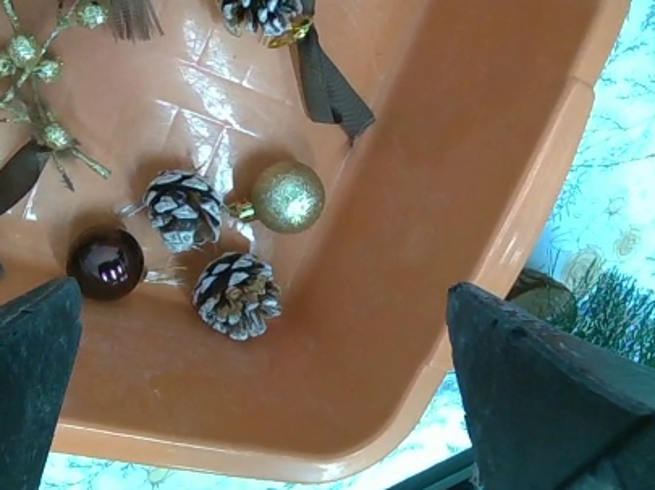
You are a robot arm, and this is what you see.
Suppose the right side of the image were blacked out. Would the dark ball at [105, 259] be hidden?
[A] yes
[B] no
B
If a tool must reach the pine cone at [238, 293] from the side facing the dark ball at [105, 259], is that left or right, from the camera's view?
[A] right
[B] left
B
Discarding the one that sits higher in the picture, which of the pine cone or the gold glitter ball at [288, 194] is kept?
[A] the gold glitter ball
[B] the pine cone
B
